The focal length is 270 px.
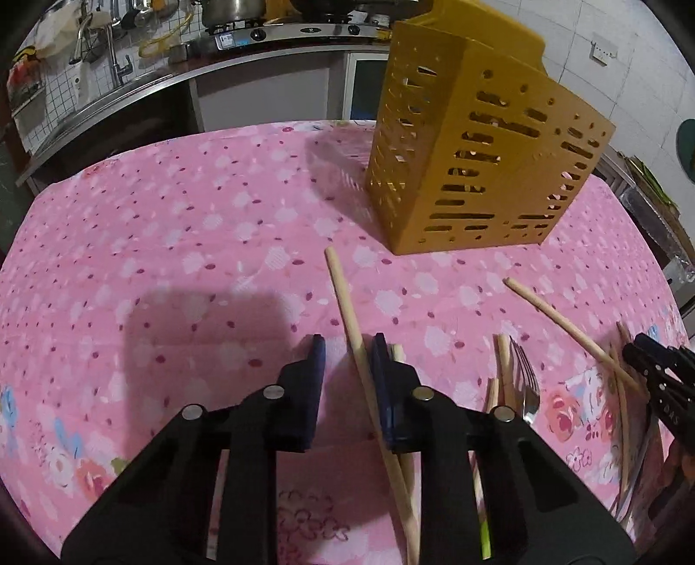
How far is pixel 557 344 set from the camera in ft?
0.448

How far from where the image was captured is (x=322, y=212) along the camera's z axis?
0.581 ft

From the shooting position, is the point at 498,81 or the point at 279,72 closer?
the point at 498,81

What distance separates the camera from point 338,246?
0.533ft

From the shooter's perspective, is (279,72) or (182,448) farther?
(279,72)

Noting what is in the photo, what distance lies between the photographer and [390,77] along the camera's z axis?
0.125 meters

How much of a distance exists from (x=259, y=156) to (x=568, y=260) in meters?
0.296

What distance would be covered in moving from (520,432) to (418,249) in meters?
0.125

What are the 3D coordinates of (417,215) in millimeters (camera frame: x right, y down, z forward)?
(38, -34, 139)

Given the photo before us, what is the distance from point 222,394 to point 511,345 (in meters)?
0.156

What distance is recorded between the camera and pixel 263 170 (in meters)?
0.199

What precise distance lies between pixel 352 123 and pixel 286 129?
0.072 metres

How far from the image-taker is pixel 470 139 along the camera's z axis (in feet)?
0.331

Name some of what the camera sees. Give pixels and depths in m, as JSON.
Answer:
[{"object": "fork", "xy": [527, 383], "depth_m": 0.116}, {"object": "wooden chopstick", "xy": [352, 330], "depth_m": 0.131}, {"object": "yellow slotted holder", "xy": [478, 165], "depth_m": 0.115}, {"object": "pink-clothed desk", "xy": [173, 243], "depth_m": 0.150}]

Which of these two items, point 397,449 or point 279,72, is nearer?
point 397,449

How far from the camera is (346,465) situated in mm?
95

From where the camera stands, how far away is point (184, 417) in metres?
0.061

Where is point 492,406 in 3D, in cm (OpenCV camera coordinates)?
(7.5, 6.7, 11.3)
